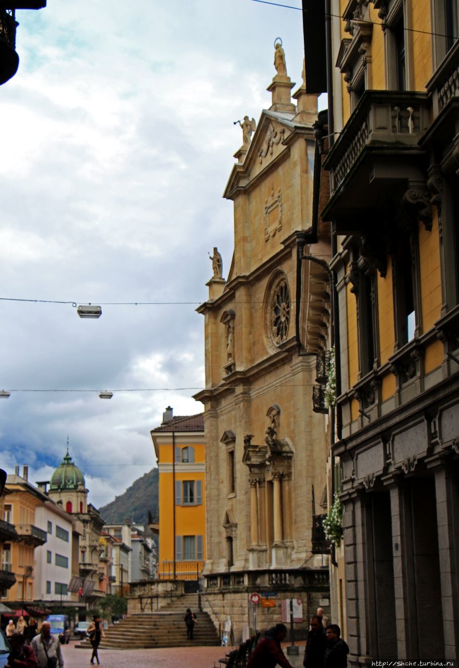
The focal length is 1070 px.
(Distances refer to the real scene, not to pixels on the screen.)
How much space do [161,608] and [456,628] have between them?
40.2 m

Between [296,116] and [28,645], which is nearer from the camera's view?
[28,645]

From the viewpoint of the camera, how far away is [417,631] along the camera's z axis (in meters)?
14.7

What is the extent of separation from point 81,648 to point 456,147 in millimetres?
42138

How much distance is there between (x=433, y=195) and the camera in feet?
45.8

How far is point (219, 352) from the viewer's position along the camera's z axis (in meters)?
57.0

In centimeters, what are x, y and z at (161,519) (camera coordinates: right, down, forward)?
(-429, 1161, 6681)

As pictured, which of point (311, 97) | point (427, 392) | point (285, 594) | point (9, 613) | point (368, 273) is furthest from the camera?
point (9, 613)

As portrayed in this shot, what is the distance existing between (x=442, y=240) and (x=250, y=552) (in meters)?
37.0

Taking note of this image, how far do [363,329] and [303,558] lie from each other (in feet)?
89.7

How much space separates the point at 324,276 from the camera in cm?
3130

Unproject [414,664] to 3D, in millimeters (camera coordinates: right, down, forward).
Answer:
(2509, 4477, 14422)

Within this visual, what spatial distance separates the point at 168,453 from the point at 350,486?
52.6 meters

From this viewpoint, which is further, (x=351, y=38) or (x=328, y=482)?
(x=328, y=482)

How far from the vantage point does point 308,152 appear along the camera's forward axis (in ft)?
158

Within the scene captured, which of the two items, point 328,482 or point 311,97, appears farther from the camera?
point 311,97

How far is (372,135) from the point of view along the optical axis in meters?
13.9

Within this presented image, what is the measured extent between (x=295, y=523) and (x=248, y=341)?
10.6 meters

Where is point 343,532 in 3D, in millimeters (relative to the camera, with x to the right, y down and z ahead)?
(2032, 3521, 18938)

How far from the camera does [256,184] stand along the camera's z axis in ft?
176

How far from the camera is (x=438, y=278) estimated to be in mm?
13836

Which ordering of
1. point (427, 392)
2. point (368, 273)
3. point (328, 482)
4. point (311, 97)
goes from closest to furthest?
1. point (427, 392)
2. point (368, 273)
3. point (328, 482)
4. point (311, 97)

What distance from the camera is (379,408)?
1661 centimetres
